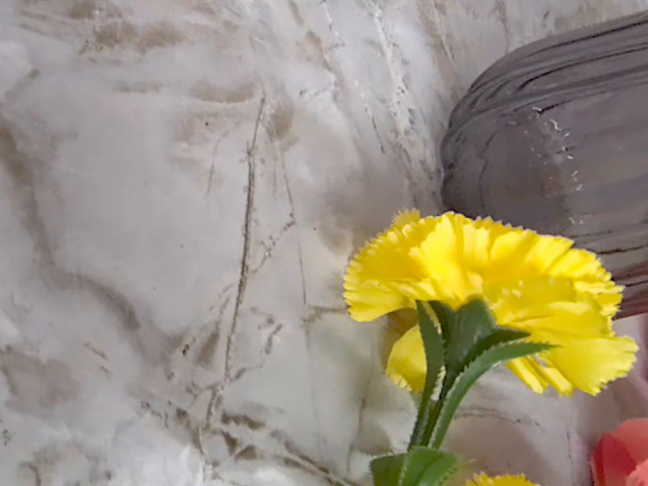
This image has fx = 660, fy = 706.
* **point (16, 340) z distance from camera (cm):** 15.5
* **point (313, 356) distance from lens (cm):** 22.9
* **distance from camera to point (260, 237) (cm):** 22.1
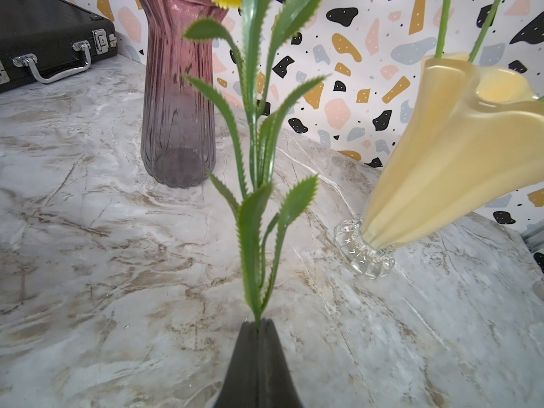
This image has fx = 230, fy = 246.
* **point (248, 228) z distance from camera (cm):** 9.0
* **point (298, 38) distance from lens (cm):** 44.1
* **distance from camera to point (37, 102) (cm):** 34.2
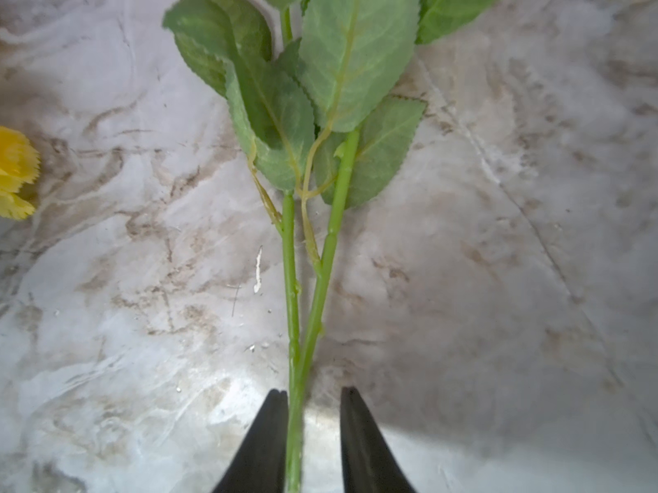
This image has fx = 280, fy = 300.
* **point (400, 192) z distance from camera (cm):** 11.6
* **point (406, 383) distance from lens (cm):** 11.5
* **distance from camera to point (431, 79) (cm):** 11.5
